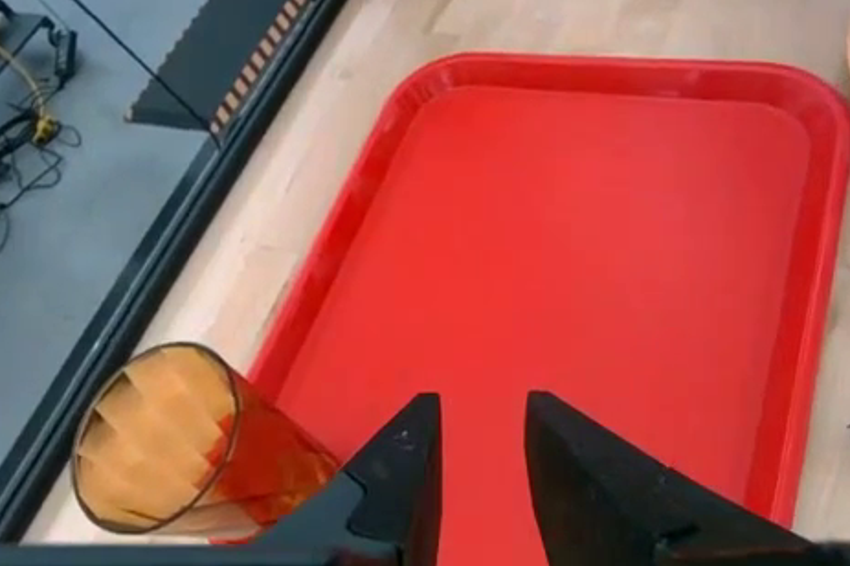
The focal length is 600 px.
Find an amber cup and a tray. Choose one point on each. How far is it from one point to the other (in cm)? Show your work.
Amber cup: at (197, 464), depth: about 32.9 cm
Tray: at (577, 243), depth: about 43.2 cm
Offset in the image plane: about 27.2 cm
Depth offset = 43.2 - 32.9 = 10.3 cm
Straight-line distance = sqrt(offset in the image plane^2 + depth offset^2) = sqrt(27.2^2 + 10.3^2) = 29.1 cm
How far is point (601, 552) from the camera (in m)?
0.071
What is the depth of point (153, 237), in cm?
196.1
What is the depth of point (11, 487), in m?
0.469
